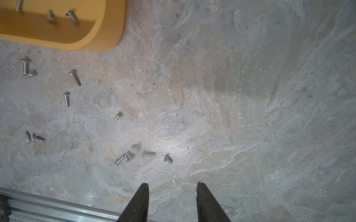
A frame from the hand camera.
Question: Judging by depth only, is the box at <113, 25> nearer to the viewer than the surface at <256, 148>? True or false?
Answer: true

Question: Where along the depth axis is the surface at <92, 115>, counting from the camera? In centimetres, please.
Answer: 22.9 cm

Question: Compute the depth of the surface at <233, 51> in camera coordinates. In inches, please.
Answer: 7.1 in

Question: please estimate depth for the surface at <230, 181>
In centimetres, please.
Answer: 23.0 cm

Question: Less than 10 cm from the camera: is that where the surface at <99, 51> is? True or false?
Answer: false

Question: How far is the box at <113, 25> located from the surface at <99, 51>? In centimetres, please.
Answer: 5.3 cm

